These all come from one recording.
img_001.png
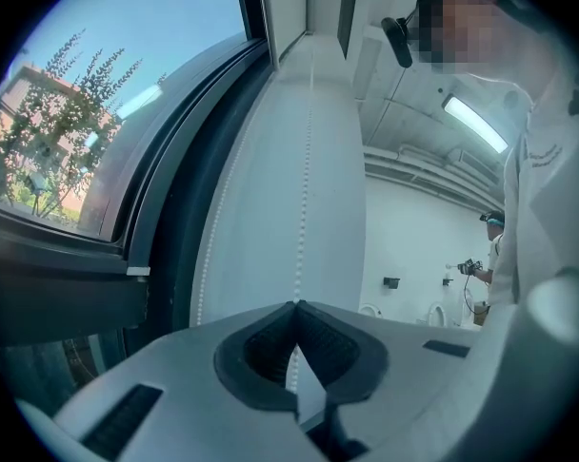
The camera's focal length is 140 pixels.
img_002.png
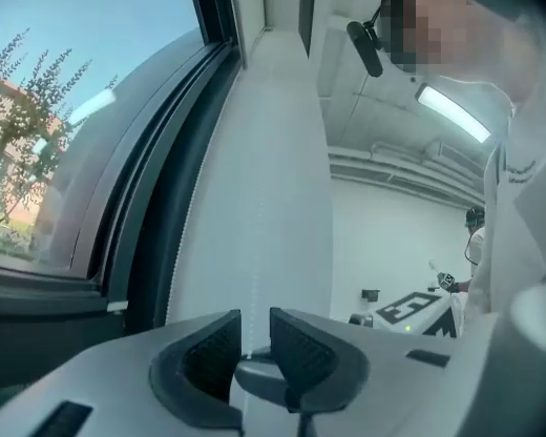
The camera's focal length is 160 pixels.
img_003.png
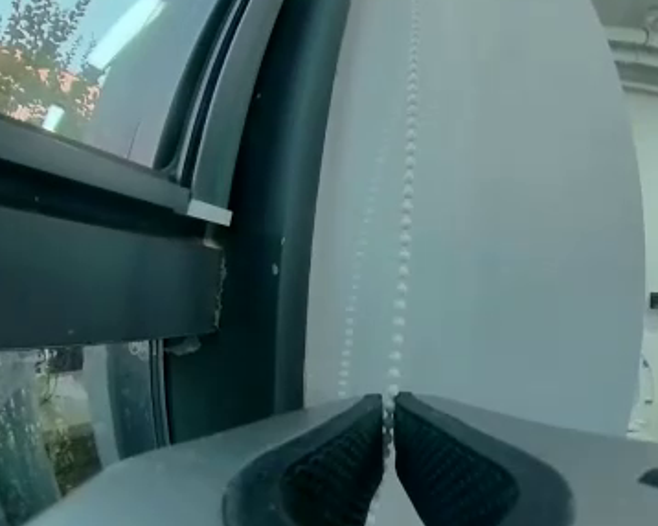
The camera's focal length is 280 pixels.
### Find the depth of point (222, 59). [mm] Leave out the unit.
168

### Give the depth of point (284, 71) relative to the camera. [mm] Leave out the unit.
202

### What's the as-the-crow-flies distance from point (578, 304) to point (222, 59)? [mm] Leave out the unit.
288

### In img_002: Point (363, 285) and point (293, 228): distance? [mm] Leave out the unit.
1889

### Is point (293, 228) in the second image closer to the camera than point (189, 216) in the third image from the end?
no

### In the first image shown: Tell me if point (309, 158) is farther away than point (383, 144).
no

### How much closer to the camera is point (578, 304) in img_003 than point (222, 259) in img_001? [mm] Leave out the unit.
55

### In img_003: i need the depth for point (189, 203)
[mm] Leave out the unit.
159

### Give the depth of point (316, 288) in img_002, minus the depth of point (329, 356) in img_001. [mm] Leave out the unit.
131

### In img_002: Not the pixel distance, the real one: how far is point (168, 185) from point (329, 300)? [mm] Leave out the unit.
289

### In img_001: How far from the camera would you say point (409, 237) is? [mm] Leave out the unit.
1639

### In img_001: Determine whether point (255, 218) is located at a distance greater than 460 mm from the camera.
no

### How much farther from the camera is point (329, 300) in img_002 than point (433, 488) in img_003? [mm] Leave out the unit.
117

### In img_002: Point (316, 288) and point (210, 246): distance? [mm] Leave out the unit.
161

